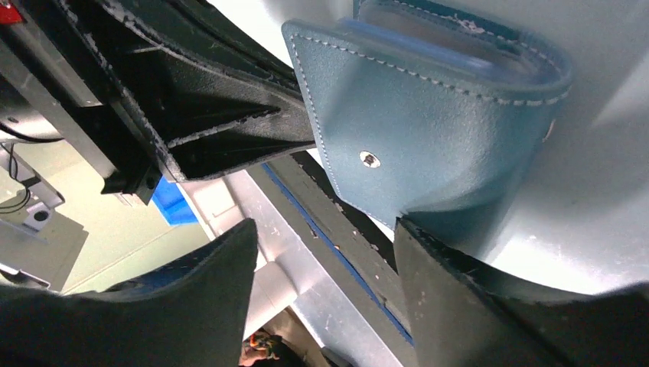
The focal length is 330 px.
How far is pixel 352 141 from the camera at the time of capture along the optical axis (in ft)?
0.390

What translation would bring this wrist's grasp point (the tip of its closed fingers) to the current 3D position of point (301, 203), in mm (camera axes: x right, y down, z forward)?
(-22, -1, 136)

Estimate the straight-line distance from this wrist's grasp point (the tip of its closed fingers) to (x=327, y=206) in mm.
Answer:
92

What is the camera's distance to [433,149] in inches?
3.73

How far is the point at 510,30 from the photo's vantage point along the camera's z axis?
84mm

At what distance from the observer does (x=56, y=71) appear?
0.103 metres

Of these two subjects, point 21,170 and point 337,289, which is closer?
point 337,289

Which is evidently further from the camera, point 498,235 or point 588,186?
point 498,235

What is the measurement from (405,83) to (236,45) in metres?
0.076

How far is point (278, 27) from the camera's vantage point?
0.173m

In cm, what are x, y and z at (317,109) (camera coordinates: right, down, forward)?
(-0.4, -2.7, 11.9)

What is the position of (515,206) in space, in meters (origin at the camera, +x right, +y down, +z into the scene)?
(0.064, 0.007, 0.111)

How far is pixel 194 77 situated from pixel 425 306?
0.385 ft

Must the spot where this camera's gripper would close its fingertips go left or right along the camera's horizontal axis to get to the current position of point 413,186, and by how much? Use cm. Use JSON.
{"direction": "right", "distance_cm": 3.0}

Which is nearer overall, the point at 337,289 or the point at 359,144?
the point at 359,144

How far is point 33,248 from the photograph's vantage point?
0.681m

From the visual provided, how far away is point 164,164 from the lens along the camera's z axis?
0.144 meters

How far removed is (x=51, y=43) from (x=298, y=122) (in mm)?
85

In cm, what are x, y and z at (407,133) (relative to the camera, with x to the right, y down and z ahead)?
(2.4, -1.5, 9.7)

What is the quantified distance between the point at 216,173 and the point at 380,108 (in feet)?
0.292

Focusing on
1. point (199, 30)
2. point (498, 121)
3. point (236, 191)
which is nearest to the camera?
point (498, 121)

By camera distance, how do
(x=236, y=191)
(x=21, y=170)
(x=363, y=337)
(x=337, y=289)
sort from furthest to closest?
1. (x=21, y=170)
2. (x=236, y=191)
3. (x=363, y=337)
4. (x=337, y=289)

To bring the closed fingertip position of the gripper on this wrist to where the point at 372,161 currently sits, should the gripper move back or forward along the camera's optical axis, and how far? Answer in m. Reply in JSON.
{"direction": "back", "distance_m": 0.030}

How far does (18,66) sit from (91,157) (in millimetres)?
38

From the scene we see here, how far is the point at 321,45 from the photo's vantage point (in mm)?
95

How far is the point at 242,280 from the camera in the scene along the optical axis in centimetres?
11.9

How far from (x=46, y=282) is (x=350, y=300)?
63.3cm
